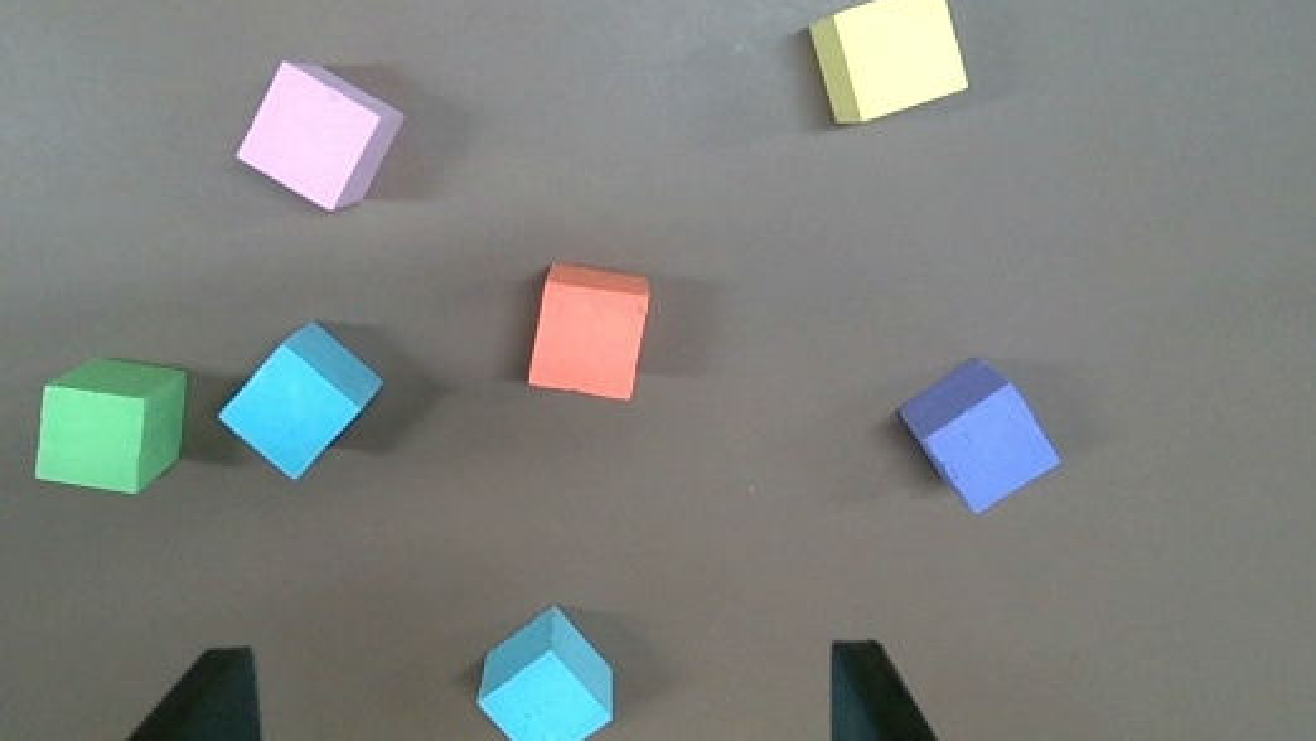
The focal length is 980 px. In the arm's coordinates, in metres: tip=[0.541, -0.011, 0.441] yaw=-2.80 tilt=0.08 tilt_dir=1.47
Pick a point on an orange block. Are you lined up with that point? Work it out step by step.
Orange block: pixel (591, 321)
Spot straight below the gripper: (609, 266)
Gap right in the picture ≈ -0.009 m
Gap up in the picture ≈ -0.023 m
Picture right, in the arm's axes = (cos(yaw), sin(yaw)) = (cos(-2.80), sin(-2.80)) = (-0.942, -0.335)
Picture up, in the arm's axes = (-sin(yaw), cos(yaw)) = (0.335, -0.942)
Move = gap right × picture right + gap up × picture up = -0.009 × (-0.942, -0.335) + (-0.023) × (0.335, -0.942) = (0.001, 0.025) m
Target = tip + move = (0.541, -0.011) + (0.001, 0.025) = (0.542, 0.014) m
Length of the move = √(0.001² + 0.025²) = 0.025 m
Lined up (within 0.02 m)? 0.025 ≥ 0.02, so no
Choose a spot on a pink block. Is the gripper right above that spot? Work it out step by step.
Pink block: pixel (321, 134)
Spot straight below the gripper: (609, 266)
Gap right in the picture ≈ -0.153 m
Gap up in the picture ≈ 0.082 m
Picture right, in the arm's axes = (cos(yaw), sin(yaw)) = (cos(-2.80), sin(-2.80)) = (-0.942, -0.335)
Picture up, in the arm's axes = (-sin(yaw), cos(yaw)) = (0.335, -0.942)
Move = gap right × picture right + gap up × picture up = -0.153 × (-0.942, -0.335) + 0.082 × (0.335, -0.942) = (0.172, -0.026) m
Target = tip + move = (0.541, -0.011) + (0.172, -0.026) = (0.713, -0.037) m
Length of the move = √(0.172² + (-0.026)²) = 0.174 m
Lined up (within 0.02 m)? 0.174 ≥ 0.02, so no
